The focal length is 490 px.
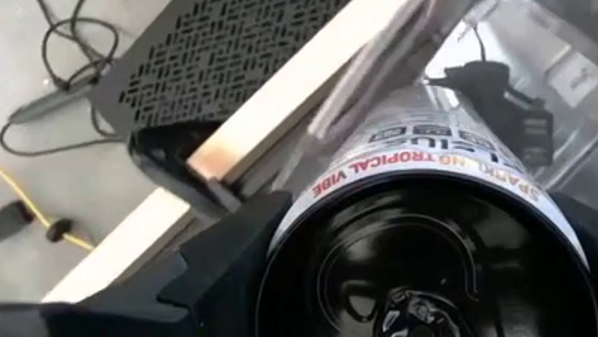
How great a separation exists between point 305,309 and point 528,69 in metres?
0.229

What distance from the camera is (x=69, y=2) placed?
52.52 inches

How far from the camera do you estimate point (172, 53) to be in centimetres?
62.2

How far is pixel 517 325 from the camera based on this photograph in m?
0.070

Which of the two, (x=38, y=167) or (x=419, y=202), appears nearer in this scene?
(x=419, y=202)

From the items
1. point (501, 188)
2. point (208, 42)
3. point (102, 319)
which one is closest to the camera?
point (102, 319)

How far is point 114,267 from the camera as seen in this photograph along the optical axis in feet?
1.089

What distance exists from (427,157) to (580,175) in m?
0.218

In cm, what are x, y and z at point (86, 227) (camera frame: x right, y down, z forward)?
(-57.0, 15.7, 143.1)

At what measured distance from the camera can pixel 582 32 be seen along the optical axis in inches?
9.29

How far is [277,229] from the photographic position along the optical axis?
81mm

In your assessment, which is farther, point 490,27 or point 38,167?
point 38,167

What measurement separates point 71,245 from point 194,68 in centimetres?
104.1

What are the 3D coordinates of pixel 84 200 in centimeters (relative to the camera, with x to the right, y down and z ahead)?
(-57.1, 8.3, 141.9)

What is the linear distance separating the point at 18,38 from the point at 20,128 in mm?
246

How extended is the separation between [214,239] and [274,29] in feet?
1.725

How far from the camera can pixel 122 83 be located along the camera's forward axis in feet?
2.137

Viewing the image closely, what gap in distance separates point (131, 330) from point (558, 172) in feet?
0.863

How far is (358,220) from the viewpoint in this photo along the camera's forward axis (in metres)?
0.073

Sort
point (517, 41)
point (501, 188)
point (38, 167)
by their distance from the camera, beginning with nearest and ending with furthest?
point (501, 188)
point (517, 41)
point (38, 167)

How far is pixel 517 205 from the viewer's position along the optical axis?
68 millimetres

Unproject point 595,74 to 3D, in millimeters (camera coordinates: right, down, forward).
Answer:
(158, -50, 237)

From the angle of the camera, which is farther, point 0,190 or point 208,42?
point 0,190
